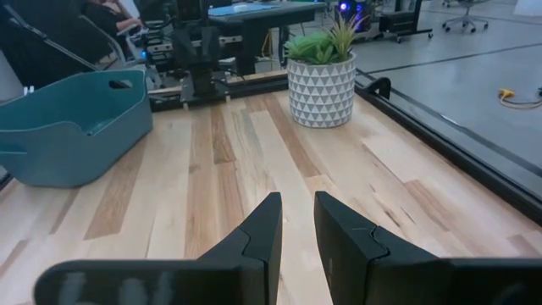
depth at the point at (424, 223): 33.1 centimeters
the point at (498, 55) vs the point at (312, 147) depth delta: 306.3 centimeters
the point at (312, 147) → the point at (519, 135) length: 238.0 centimeters
estimated depth of the point at (282, 287): 28.0 centimeters
more remote of the point at (126, 124) and the point at (519, 135): The point at (519, 135)
the point at (498, 55) distance from the point at (126, 124): 460.1 centimeters
